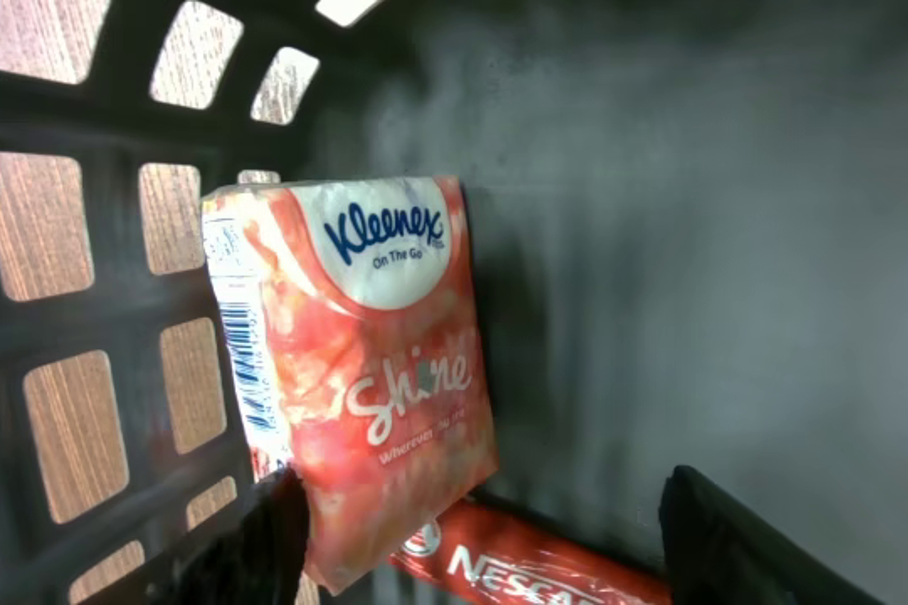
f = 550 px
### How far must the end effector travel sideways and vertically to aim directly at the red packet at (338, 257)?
left 2.6 cm, then up 3.6 cm

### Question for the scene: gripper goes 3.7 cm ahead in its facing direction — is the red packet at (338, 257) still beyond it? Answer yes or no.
no

